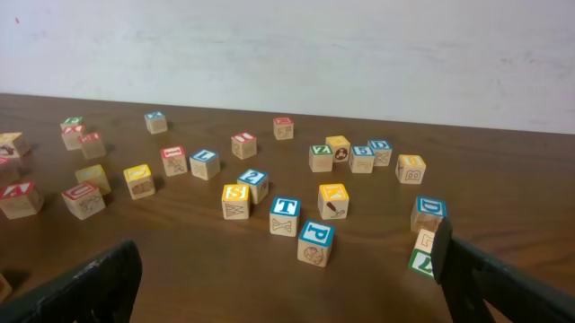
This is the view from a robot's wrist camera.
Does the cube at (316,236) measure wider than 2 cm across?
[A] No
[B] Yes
[B]
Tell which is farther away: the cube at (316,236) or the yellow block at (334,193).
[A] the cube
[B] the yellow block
[B]
